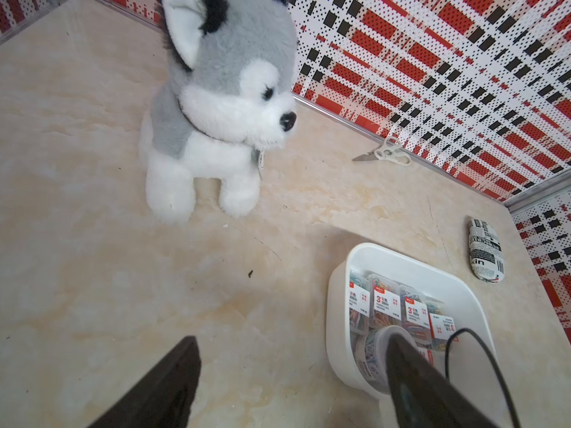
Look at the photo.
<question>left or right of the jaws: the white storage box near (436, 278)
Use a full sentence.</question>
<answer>The white storage box near (436, 278) lies to the gripper's right.</answer>
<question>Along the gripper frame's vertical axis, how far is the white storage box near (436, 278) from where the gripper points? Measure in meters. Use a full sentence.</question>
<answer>The gripper's vertical error to the white storage box near (436, 278), expressed in its own frame, is 0.162 m down.</answer>
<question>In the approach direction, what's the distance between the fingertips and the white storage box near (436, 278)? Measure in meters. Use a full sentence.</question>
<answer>The gripper's remaining advance to be level with the white storage box near (436, 278) is 0.220 m.</answer>
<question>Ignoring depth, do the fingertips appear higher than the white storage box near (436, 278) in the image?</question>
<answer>No.</answer>
